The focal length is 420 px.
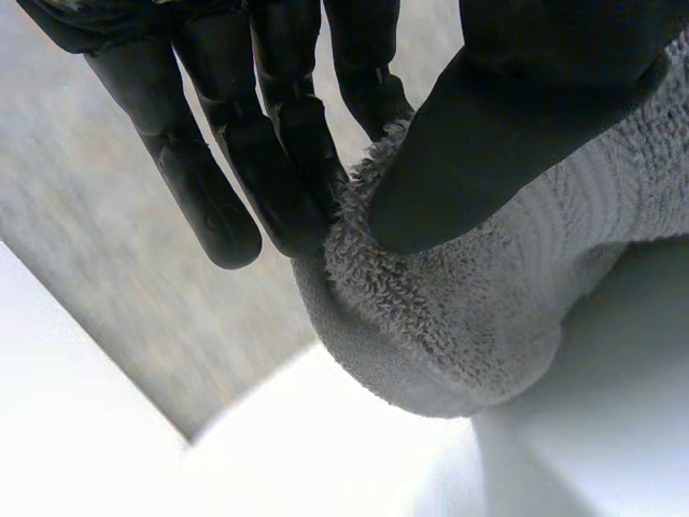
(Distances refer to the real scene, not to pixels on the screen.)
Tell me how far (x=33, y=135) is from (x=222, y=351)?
39.6 cm

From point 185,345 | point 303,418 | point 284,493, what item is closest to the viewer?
point 284,493

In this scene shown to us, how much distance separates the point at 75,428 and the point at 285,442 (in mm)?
244

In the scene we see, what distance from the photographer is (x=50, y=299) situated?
0.585 metres

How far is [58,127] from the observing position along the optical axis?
0.570 meters

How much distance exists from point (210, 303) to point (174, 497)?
0.844ft

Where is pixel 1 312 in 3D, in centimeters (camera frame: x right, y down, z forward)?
(-41.3, 6.1, 50.3)

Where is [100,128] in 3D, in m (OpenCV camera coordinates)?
(-0.338, -0.184, 0.578)

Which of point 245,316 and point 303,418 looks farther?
point 245,316

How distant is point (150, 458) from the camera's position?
55.0 cm

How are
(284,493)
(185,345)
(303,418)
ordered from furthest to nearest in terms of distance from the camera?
(185,345) > (303,418) > (284,493)

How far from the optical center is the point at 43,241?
1.930 feet

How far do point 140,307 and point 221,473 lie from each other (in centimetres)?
26.7

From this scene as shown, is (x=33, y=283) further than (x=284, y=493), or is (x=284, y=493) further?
(x=33, y=283)

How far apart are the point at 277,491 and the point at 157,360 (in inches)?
12.32

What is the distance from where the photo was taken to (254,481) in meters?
0.456

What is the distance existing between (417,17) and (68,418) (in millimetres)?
698

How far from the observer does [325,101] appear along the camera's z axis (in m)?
0.613

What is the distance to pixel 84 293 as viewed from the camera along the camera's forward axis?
0.606 meters

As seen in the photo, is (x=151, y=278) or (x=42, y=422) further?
(x=151, y=278)

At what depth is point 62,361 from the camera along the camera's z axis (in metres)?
0.534

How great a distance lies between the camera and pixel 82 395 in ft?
1.719

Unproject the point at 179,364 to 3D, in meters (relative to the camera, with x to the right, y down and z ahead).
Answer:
(-0.253, 0.156, 0.640)
